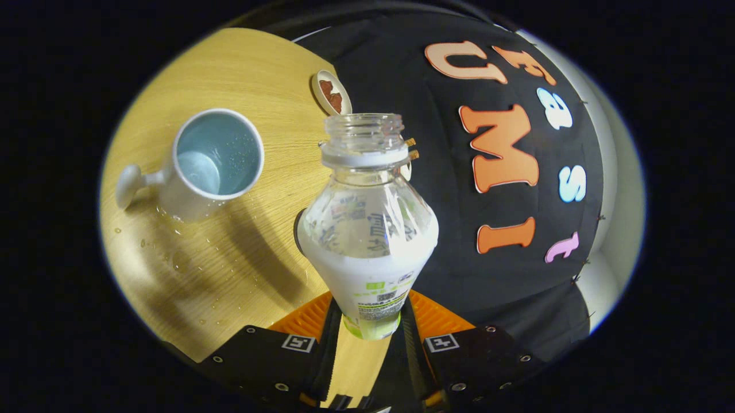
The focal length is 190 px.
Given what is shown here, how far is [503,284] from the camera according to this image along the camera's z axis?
0.700 m

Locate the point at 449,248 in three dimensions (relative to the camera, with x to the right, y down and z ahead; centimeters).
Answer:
(31.9, 16.2, 72.6)

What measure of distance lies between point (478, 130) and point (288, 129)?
1.985 ft

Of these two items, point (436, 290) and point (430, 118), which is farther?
point (436, 290)

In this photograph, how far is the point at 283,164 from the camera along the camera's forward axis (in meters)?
0.294

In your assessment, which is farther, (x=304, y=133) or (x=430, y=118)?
(x=430, y=118)

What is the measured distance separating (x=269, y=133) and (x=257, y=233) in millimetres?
197

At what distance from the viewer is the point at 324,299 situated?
126 millimetres

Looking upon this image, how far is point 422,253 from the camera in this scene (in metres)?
0.070

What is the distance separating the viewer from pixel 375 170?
65mm

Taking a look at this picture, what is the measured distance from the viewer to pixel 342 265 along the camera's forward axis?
0.066 meters

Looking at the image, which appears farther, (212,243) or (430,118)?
(430,118)

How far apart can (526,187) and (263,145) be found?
2.700ft

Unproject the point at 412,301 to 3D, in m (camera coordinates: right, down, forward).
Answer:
(0.028, 0.072, 0.120)

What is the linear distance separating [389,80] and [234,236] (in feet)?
2.532

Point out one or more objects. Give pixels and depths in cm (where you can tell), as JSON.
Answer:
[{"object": "wooden table", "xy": [241, 258], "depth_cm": 18.6}, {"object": "small round coaster", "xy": [331, 91], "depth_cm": 44.4}, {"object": "bottle", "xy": [367, 229], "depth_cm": 6.7}, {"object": "white cup", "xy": [215, 158]}]

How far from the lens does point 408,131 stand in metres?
0.618

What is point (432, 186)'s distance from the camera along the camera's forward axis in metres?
0.665
